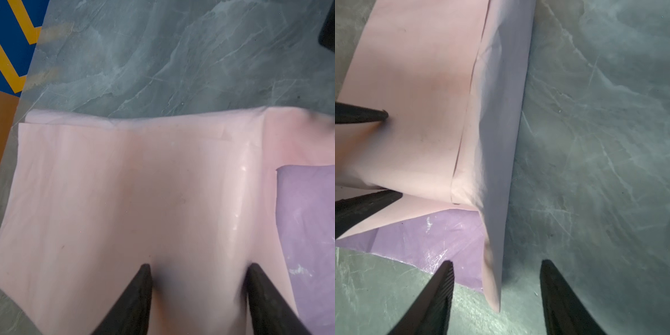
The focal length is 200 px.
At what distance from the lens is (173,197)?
9.2 cm

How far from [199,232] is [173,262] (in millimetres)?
19

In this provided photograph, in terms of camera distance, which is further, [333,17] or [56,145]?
[56,145]

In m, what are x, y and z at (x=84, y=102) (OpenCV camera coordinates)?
(-0.105, -0.079, 0.278)

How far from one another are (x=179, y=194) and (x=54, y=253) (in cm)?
10.6

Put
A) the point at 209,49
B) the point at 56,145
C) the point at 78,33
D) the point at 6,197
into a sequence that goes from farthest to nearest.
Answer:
1. the point at 6,197
2. the point at 78,33
3. the point at 209,49
4. the point at 56,145

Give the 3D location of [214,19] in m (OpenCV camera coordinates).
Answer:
(0.045, -0.130, 0.177)

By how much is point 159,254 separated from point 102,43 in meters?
0.269

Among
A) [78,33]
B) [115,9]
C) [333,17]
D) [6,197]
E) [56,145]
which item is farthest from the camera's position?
[6,197]

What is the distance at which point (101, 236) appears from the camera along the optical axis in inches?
4.80

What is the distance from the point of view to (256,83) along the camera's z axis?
0.149 meters

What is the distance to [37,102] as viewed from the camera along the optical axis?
1.150ft

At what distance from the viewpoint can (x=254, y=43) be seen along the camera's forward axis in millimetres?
153

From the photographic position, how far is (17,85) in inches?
15.42

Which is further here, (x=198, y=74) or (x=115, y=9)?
(x=115, y=9)

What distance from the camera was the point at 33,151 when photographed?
6.89 inches

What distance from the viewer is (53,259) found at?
14.7cm

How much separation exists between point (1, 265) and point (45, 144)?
0.344ft

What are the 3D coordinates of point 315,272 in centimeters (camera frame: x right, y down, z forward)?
(9.8, 6.5, 11.6)

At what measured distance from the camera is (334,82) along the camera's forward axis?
117 millimetres

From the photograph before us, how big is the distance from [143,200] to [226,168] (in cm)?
4.7

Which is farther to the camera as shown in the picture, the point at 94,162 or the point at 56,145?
the point at 56,145

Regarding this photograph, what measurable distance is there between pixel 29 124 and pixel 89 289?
13.5 cm
